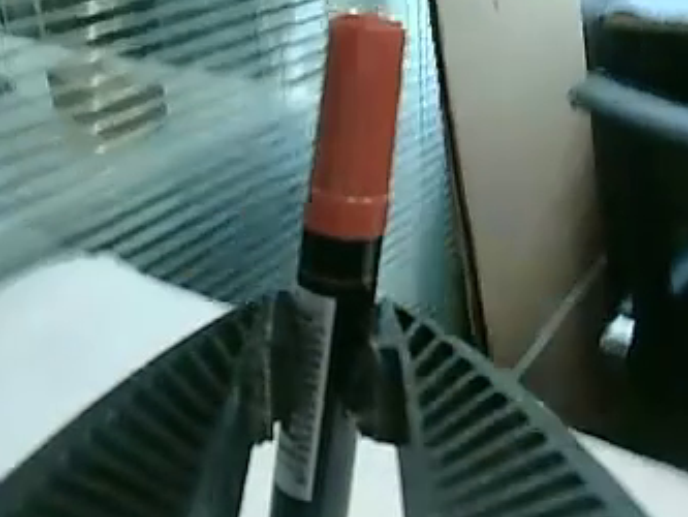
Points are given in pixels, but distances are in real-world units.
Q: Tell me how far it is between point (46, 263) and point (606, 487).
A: 80.0 cm
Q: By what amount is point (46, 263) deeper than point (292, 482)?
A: 70.4 cm
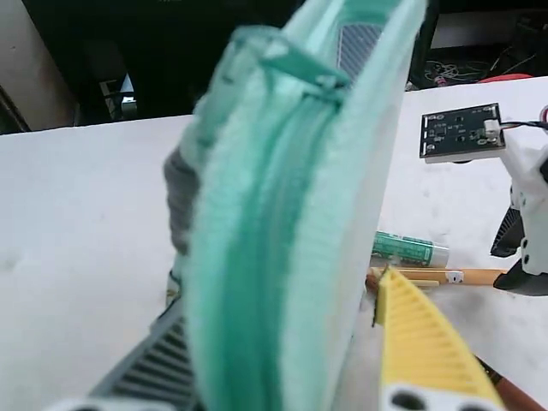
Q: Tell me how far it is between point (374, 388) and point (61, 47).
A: 143.4 cm
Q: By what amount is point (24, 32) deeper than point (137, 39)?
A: 48.4 cm
